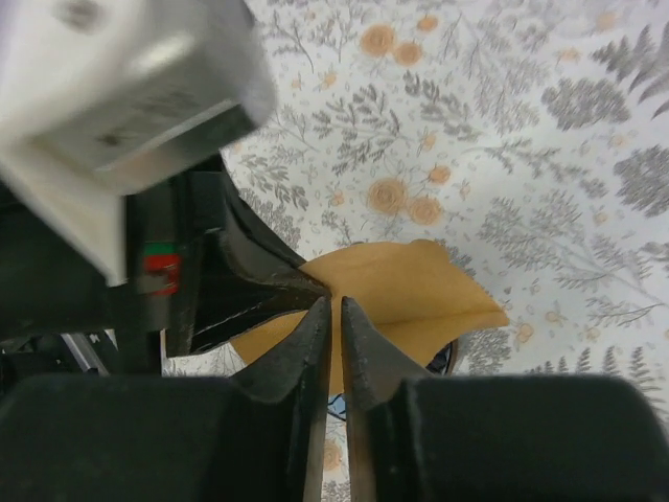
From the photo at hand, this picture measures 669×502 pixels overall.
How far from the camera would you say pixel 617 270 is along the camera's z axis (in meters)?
0.342

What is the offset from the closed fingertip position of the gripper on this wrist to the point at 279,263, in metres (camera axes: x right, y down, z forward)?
(-0.024, -0.016, 0.028)

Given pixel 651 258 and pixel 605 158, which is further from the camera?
pixel 605 158

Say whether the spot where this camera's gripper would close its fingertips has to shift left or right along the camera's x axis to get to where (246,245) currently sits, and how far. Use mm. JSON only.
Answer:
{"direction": "left", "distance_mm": 33}

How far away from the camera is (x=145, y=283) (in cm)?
11.3

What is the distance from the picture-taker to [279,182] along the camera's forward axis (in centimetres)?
45.3

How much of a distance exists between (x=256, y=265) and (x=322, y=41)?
0.405 metres

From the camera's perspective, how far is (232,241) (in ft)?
0.431

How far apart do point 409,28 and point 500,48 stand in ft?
0.328

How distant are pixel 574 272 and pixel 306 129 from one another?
0.304 meters

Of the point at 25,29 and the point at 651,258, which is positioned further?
the point at 651,258

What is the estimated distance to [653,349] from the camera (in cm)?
32.5

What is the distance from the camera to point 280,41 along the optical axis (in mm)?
489

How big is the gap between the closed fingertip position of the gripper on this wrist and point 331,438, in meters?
0.280

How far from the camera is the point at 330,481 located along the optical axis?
0.377 meters

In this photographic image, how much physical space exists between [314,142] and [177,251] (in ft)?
1.183

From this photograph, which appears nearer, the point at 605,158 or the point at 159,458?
the point at 159,458

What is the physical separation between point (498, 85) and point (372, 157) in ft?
0.464

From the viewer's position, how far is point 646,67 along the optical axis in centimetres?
36.5

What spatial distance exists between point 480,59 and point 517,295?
9.48 inches

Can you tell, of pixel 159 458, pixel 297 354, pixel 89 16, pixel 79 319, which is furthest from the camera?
pixel 79 319

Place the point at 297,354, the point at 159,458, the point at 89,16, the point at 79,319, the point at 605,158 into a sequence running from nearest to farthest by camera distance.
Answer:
the point at 159,458
the point at 89,16
the point at 297,354
the point at 79,319
the point at 605,158

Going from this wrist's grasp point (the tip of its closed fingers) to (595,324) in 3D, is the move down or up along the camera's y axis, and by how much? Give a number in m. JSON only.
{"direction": "down", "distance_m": 0.039}

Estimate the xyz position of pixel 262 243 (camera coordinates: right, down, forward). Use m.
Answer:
(-0.032, -0.005, 0.171)

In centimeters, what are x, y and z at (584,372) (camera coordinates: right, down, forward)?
(20.4, 9.7, 33.5)

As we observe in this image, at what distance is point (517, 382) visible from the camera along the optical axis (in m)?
0.033

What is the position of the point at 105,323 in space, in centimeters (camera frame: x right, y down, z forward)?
(-7.7, 2.2, 13.3)
